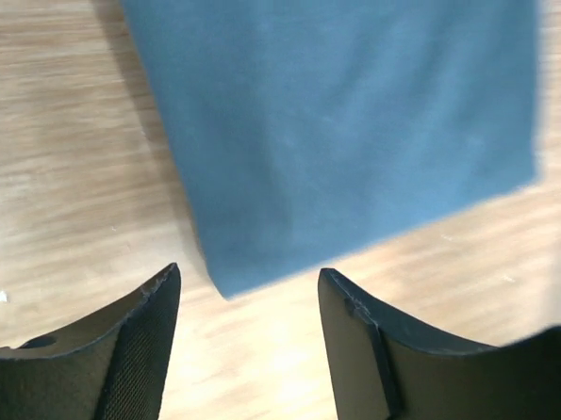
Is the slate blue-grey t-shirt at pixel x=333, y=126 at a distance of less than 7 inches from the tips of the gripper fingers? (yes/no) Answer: yes
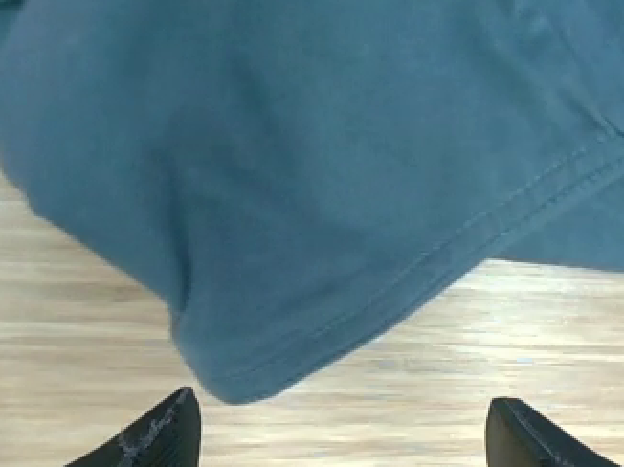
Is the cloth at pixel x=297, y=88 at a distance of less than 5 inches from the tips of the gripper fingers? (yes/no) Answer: yes
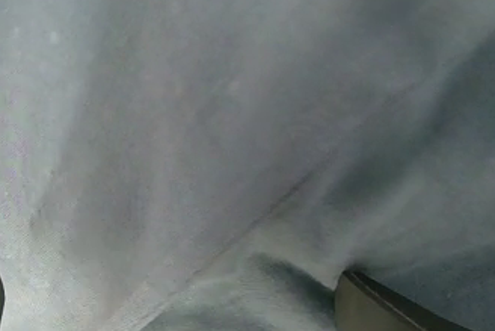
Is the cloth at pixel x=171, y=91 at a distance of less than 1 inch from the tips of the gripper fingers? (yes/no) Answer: no
